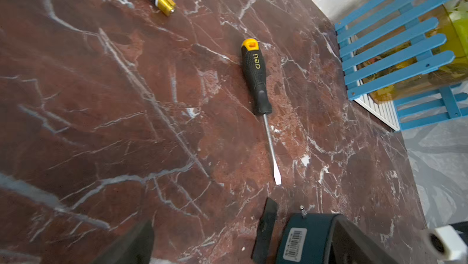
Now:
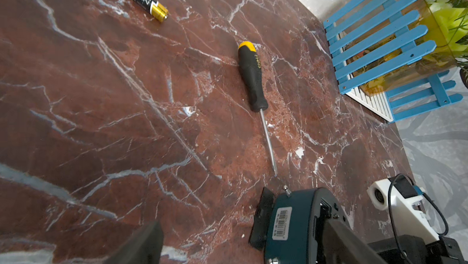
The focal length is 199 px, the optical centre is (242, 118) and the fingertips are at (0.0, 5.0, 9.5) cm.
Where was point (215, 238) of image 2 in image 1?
[214, 251]
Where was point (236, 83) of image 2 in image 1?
[244, 85]
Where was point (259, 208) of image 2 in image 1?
[262, 221]
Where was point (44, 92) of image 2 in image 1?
[36, 87]
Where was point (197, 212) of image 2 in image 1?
[196, 222]
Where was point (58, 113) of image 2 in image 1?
[50, 110]
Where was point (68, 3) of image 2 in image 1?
out of view
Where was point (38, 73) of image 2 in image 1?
[31, 64]
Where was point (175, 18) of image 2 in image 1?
[183, 11]
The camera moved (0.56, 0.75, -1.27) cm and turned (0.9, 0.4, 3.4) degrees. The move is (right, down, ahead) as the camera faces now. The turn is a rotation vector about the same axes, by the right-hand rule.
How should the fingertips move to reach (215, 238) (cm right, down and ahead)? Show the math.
In image 1: (214, 251)
Lens distortion: small
Corrected for the turn = (214, 251) rotated by (-0.9, -0.4, -3.4) degrees = (220, 257)
Disparity in y = 257 - 238 = 19 px
Pixels from centre = 257 - 118 = 139 px
Depth = (focal length * move down - pixels from centre * move ahead) / disparity = (199 * 0.75 - 139 * (-1.27)) / 19 = (149.25 - (-176.53)) / 19 = 325.78 / 19 = 17.1 cm
Right of the camera ~ -2.3 cm
Down from the camera ~ 9.6 cm
From the fingertips = (right, down, depth) - fingertips = (-2.3, 9.6, 17.1) - (0.0, 5.0, 9.5) = (-2.3, 4.6, 7.6) cm
Between the fingers? no
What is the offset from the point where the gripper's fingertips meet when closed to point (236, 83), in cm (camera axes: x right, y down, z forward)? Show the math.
In image 1: (244, 85)
Lens distortion: small
Corrected for the turn = (244, 85) rotated by (-0.9, -0.4, -3.4) degrees = (241, 88)
Disparity in x = 241 - 236 = 5 px, too small to triangulate
Depth ~ 25.2 cm
Right of the camera ~ -0.7 cm
Down from the camera ~ -4.1 cm
From the fingertips = (right, down, depth) - fingertips = (-0.7, -4.1, 25.2) - (0.0, 5.0, 9.5) = (-0.7, -9.1, 15.7) cm
Between the fingers? no
